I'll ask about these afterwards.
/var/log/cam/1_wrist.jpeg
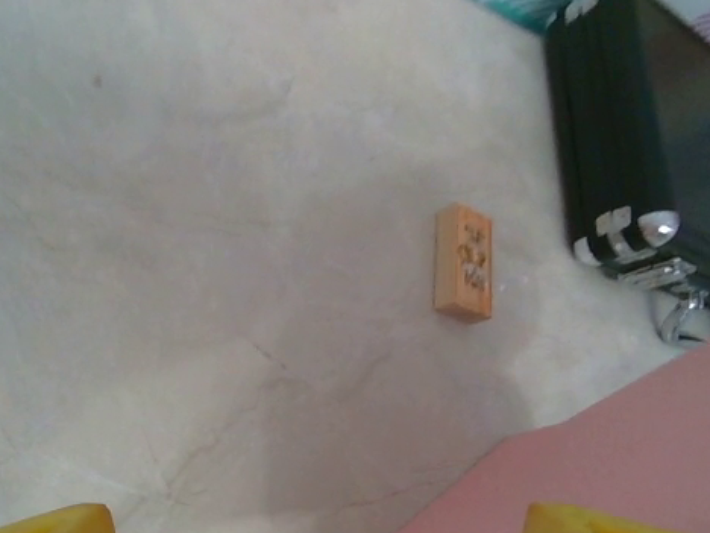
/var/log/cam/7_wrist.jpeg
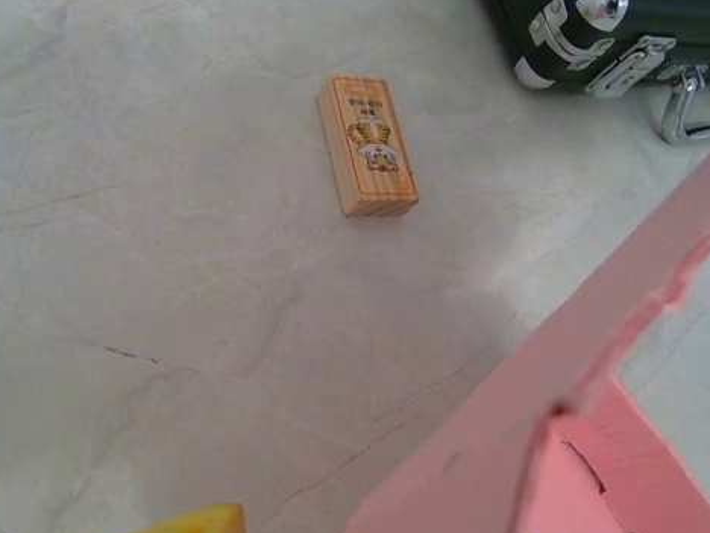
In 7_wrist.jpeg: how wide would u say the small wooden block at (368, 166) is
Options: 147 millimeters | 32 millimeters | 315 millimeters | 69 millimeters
32 millimeters
